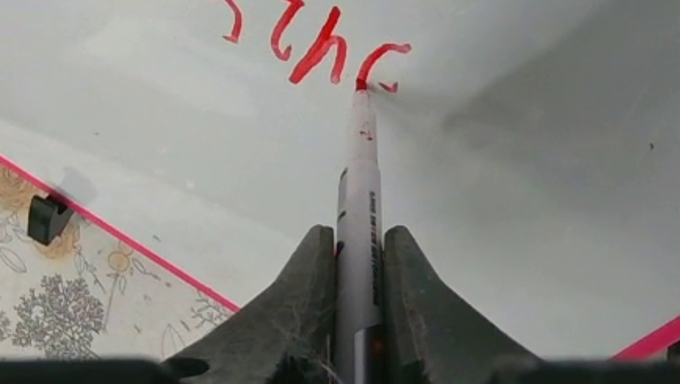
The 3D distance between point (166, 188) and point (231, 337) comes to 0.22 m.
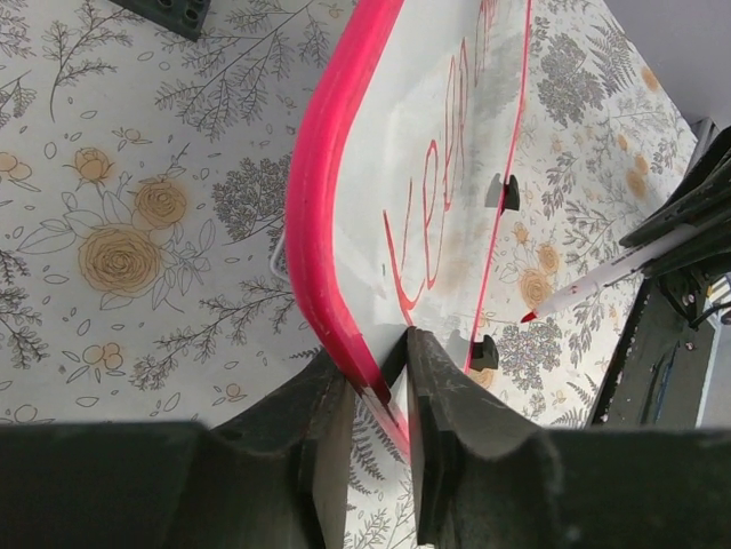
The 3D distance between point (303, 101) and point (371, 41) comes to 0.29 m.
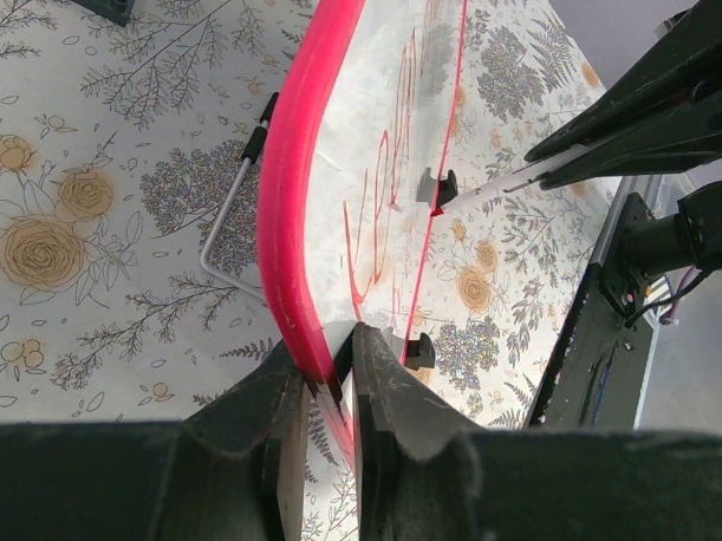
The 3D distance between point (116, 486) and point (215, 138) comes to 0.33 m.
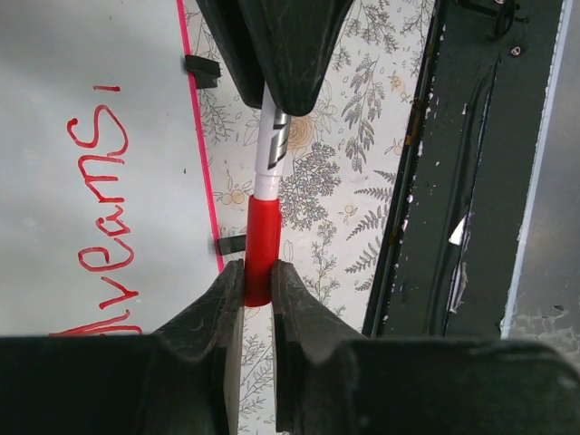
The 3D distance between point (32, 198) and point (141, 226) comes to 0.07 m.
